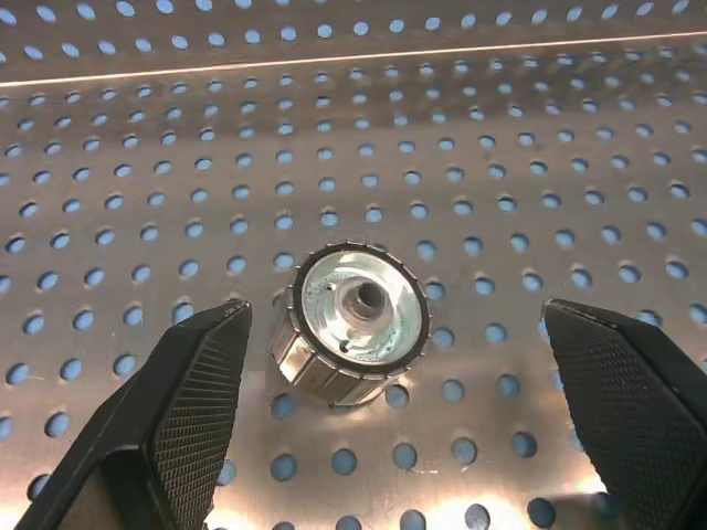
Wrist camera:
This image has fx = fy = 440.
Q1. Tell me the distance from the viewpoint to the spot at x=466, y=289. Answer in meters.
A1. 0.143 m

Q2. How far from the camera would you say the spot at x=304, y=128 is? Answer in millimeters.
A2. 184 mm

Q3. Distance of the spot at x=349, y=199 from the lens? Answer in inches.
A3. 6.5 in

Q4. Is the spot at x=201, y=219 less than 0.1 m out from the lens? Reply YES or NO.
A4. NO

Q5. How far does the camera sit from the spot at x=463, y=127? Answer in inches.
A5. 7.3 in

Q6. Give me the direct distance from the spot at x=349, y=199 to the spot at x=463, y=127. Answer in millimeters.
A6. 63 mm

